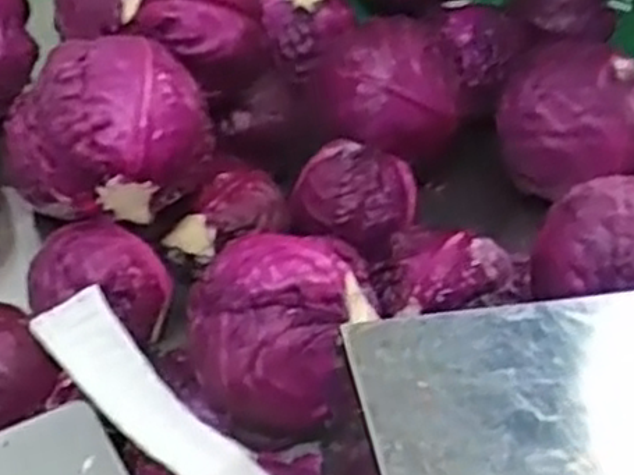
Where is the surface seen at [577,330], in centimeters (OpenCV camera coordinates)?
(15.7, 5.7, 58.6)

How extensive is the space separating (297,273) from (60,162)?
18.1 centimetres

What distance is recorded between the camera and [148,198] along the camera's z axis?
26.66 inches

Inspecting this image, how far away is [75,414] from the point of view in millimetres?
565

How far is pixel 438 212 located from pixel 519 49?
0.165 meters

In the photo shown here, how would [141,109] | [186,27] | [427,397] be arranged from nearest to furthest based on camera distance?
[427,397] < [141,109] < [186,27]

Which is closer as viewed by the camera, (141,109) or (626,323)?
(141,109)

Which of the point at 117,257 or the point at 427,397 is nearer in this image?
the point at 427,397

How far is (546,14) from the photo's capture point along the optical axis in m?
0.967

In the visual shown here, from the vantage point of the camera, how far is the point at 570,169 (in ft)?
2.637

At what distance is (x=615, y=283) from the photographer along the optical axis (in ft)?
2.254

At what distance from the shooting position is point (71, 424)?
1.843 ft

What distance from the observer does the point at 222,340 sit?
63.0 centimetres

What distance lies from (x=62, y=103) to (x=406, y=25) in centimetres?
31.0

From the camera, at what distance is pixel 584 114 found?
79.4cm

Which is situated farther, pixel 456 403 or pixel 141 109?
pixel 141 109

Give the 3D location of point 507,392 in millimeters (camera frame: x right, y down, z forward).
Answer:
(109, 89, 551)

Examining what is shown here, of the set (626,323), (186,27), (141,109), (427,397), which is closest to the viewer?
(427,397)

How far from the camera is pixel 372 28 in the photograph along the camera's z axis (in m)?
0.812

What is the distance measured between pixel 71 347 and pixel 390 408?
22.0 centimetres

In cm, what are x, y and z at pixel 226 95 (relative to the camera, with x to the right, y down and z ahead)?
(-7.3, -11.3, 77.5)

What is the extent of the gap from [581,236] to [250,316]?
256 mm
